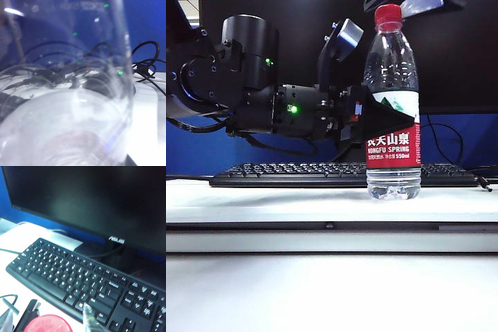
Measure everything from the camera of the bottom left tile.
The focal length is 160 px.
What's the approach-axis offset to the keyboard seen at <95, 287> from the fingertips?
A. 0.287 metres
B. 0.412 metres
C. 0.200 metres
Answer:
C
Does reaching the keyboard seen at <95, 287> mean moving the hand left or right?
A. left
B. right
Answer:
B
